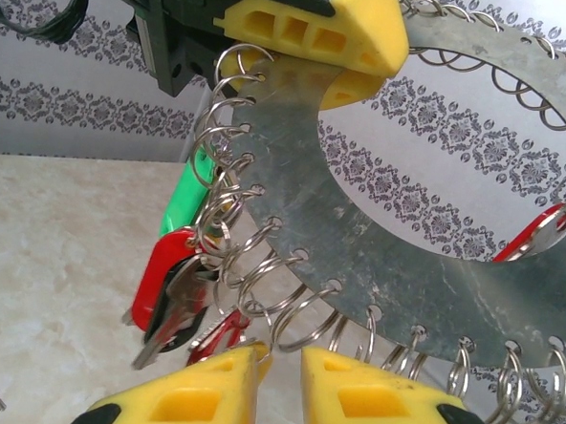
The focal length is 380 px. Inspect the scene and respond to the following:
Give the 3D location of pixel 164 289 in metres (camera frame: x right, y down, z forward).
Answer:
(-0.040, 0.026, 0.125)

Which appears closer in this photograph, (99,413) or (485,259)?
(99,413)

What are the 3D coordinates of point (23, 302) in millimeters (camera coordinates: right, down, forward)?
(-276, 96, 390)

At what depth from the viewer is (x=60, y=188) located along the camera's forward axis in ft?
1.930

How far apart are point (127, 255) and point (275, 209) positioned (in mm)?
478

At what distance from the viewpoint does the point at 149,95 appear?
31.05 inches

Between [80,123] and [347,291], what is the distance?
0.770m

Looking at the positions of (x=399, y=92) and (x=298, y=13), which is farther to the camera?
(x=399, y=92)

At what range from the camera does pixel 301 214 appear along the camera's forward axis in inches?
4.08

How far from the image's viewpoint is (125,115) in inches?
30.56

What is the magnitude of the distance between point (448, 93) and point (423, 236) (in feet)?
0.763

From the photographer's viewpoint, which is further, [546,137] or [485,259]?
[485,259]

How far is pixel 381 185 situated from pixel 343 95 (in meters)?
0.549

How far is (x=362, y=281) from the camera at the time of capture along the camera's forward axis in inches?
3.79

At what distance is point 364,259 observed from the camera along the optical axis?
9.9 cm

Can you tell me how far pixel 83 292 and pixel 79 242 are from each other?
97 millimetres

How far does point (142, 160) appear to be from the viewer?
0.865 m

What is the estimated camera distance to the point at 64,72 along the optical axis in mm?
650

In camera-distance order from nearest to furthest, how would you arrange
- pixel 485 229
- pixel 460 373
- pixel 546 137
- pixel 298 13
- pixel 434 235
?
pixel 460 373 < pixel 298 13 < pixel 546 137 < pixel 485 229 < pixel 434 235

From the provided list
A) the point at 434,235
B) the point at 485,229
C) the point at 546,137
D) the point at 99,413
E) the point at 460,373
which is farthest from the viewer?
the point at 434,235

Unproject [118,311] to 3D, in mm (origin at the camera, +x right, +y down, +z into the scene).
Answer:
(-194, 117, 434)

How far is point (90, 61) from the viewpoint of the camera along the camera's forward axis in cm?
67.0

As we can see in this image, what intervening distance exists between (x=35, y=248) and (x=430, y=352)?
50.6 centimetres
